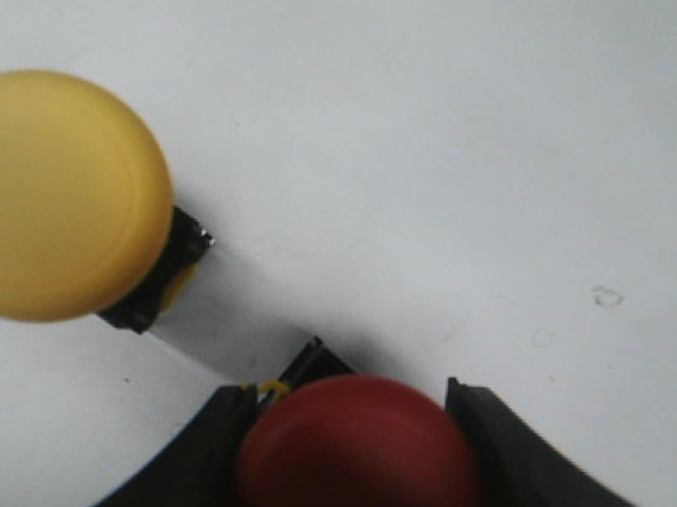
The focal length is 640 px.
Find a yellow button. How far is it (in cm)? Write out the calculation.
Pixel: (53, 198)
Edges: (51, 72), (51, 319)
Span in the image = 319 - 72 = 247 px
Actual span ≈ 3.7 cm
Depth = focal length × actual span / span in the image = 640 × 3.7 / 247 = 9.6 cm
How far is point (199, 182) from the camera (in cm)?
17.5
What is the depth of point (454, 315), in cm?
18.4
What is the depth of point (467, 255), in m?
0.186
